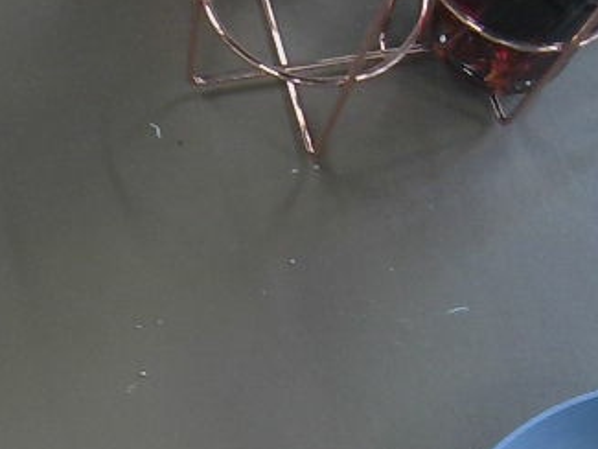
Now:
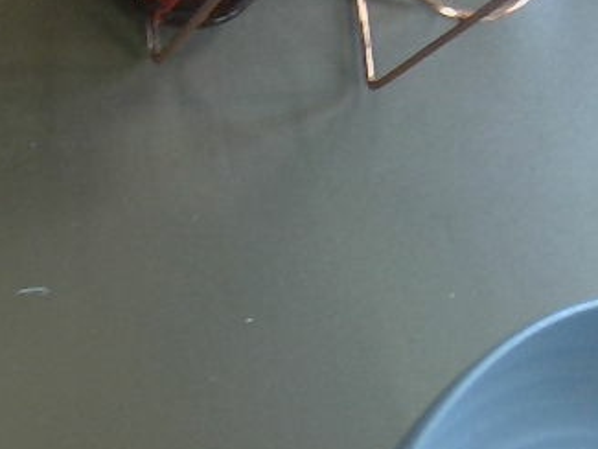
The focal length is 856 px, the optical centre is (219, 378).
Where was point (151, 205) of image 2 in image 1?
[527, 229]
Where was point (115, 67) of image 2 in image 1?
[474, 136]
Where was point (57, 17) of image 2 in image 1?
[425, 113]
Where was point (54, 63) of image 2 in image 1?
[431, 146]
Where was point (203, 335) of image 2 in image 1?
[595, 319]
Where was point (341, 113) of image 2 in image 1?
out of view
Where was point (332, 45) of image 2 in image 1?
out of view
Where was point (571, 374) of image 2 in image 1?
out of view
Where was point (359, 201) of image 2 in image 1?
out of view
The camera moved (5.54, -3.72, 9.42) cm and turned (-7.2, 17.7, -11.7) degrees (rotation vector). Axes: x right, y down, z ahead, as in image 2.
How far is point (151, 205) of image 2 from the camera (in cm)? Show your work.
Same point in image 1: (527, 229)
Lens distortion: small
With the camera's turn undone = (527, 229) rotated by (7.2, -17.7, 11.7) degrees = (289, 166)
Shift in x = 289 - 151 = 138 px
Pixels from centre = 289 - 219 = 70 px
Depth = (focal length * move right - pixels from centre * move ahead) / shift = (856 * 5.54 - 70 * 9.42) / 138 = (4742.24 - 659.4) / 138 = 4082.84 / 138 = 29.6 cm
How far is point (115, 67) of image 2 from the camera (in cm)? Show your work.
Same point in image 1: (474, 136)
Lens distortion: small
With the camera's turn undone = (474, 136) rotated by (7.2, -17.7, 11.7) degrees = (262, 61)
Shift in x = 262 - 115 = 147 px
Pixels from centre = 262 - 219 = 43 px
Depth = (focal length * move right - pixels from centre * move ahead) / shift = (856 * 5.54 - 43 * 9.42) / 147 = (4742.24 - 405.06) / 147 = 4337.18 / 147 = 29.5 cm
